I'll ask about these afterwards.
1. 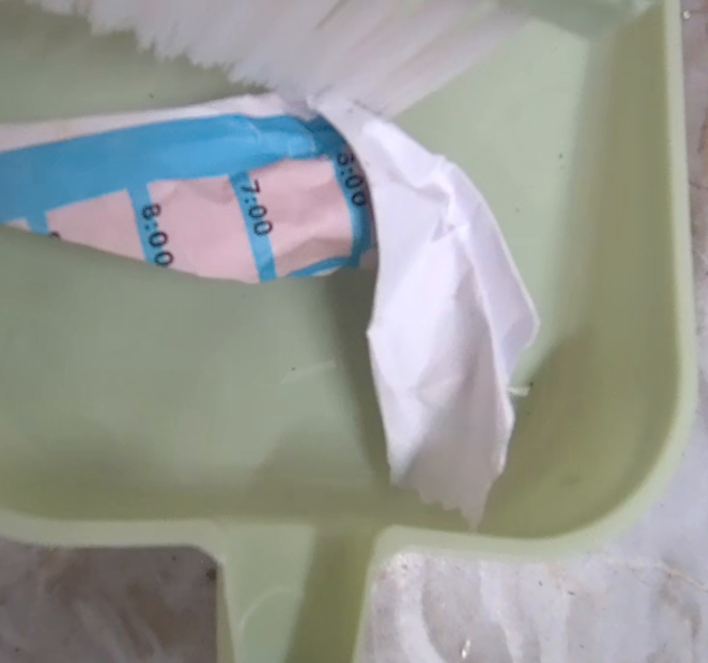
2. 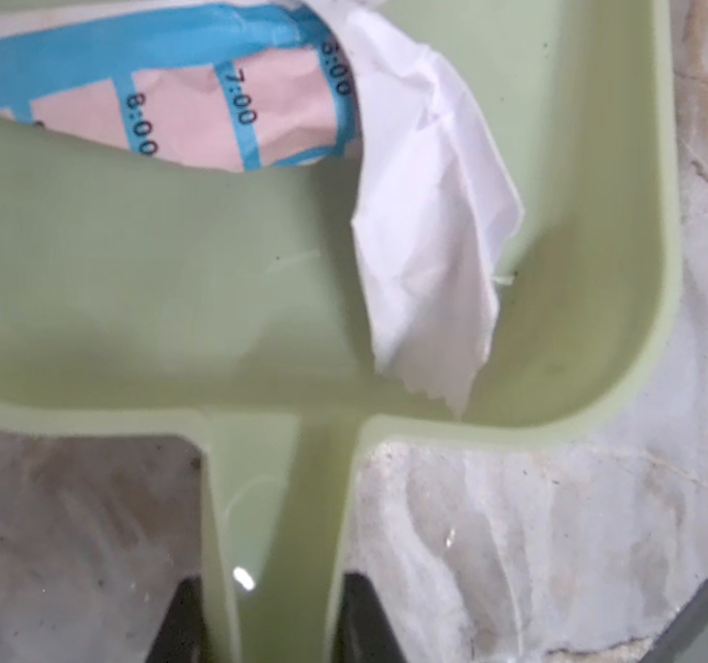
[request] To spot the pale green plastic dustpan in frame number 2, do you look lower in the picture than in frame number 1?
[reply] no
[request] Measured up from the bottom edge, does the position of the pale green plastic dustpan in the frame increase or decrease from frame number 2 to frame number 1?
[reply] decrease
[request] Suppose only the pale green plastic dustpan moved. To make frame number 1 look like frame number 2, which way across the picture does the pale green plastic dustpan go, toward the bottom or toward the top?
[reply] toward the top
